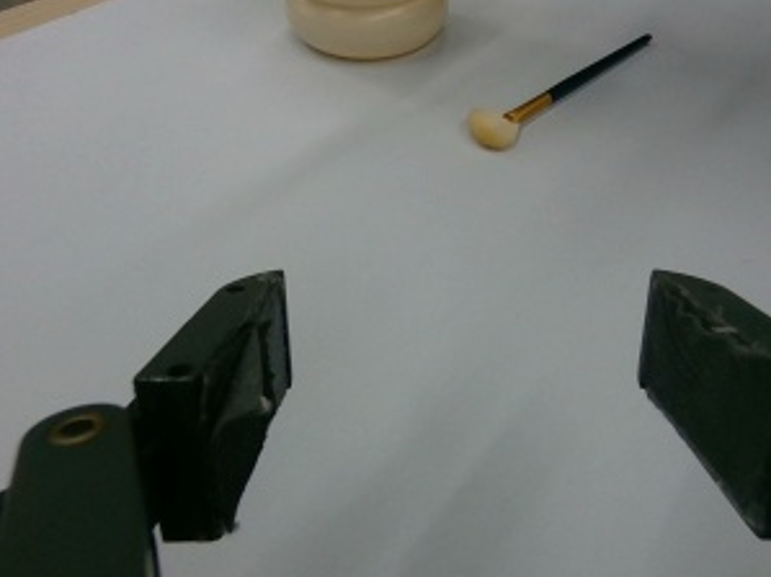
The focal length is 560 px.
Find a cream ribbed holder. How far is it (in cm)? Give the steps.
Pixel: (364, 3)
Edges: (287, 9), (444, 9)
Span in pixels = 444 - 287 = 157 px
Physical span: about 9.6 cm
Distance = focal length * physical span / span in pixels = 560 * 9.6 / 157 = 34.2 cm
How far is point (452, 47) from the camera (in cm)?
36.1
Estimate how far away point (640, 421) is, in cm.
19.1
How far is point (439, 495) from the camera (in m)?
0.17
